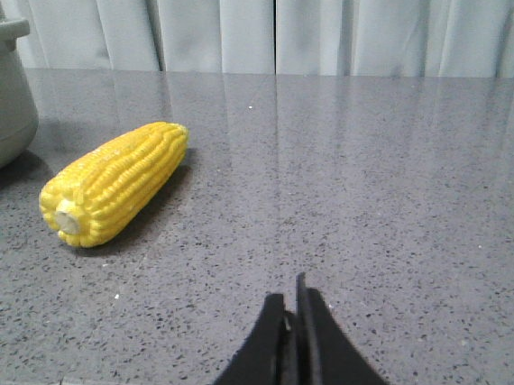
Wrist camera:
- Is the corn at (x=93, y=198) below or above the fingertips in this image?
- above
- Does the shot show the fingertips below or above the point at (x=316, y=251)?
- below
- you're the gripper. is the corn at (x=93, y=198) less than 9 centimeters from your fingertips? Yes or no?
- no
